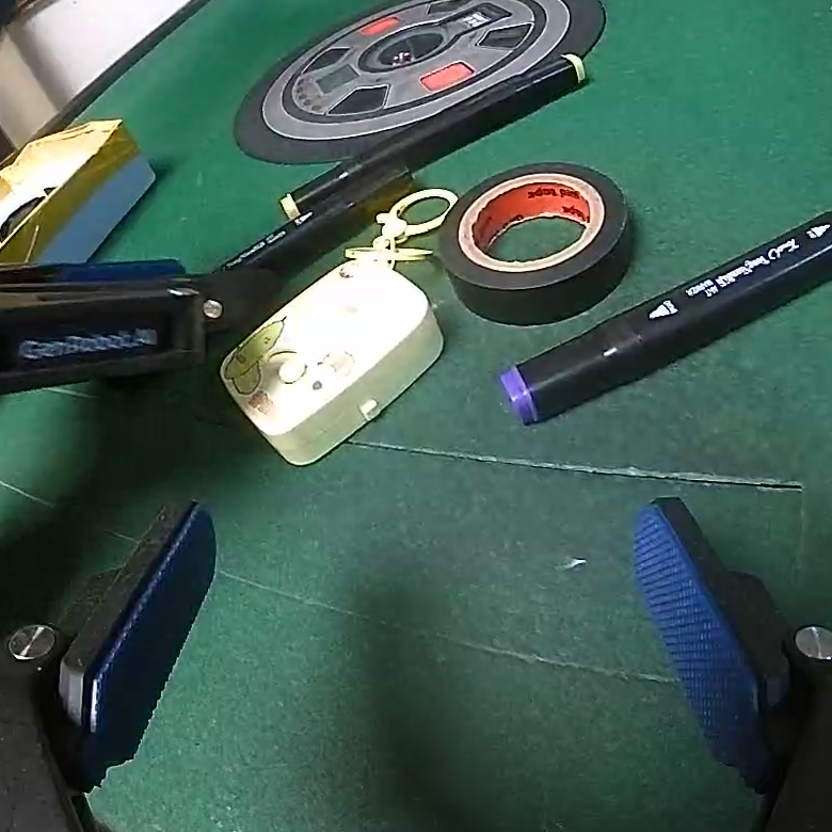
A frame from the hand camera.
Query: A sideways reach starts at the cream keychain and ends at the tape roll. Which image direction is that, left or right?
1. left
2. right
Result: 2
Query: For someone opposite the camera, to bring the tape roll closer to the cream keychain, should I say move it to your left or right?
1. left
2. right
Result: 2
